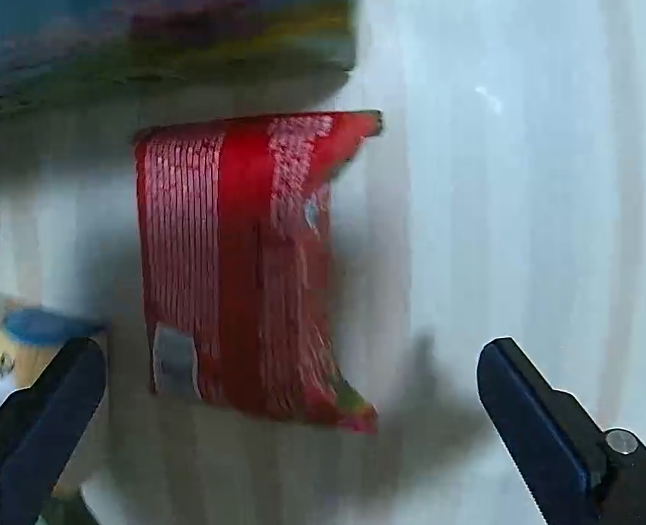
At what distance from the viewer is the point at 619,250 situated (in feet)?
0.50

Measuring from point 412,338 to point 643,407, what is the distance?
0.380 ft

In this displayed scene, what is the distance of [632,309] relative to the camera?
15.5cm

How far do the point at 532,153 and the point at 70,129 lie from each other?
0.557 feet

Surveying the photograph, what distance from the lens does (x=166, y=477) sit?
17.9 centimetres

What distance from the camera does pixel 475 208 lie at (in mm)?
152

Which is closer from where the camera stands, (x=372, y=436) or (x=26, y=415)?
(x=26, y=415)

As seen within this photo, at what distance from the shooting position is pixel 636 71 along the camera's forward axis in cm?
13.9

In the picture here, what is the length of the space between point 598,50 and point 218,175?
14.3 centimetres

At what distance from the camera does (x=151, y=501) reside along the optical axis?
0.18 m

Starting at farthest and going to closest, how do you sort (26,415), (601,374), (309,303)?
(601,374) → (309,303) → (26,415)

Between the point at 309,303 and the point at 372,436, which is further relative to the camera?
the point at 372,436

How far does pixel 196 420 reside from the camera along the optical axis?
0.566ft

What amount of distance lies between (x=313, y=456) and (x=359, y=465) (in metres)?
0.02

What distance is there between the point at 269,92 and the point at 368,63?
35 mm

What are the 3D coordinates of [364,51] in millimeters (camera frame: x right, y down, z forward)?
(15, -70, 145)

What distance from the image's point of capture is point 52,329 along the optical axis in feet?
0.48

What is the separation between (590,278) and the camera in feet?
0.51

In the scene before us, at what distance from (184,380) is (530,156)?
138mm

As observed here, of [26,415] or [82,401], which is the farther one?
[82,401]

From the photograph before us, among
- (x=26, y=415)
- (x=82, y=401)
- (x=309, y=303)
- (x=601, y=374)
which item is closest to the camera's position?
(x=26, y=415)

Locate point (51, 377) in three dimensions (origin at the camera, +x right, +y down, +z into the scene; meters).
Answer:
(-0.057, 0.026, 0.085)

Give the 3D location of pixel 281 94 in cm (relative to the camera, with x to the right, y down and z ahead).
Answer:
(-1.3, -5.6, 14.9)
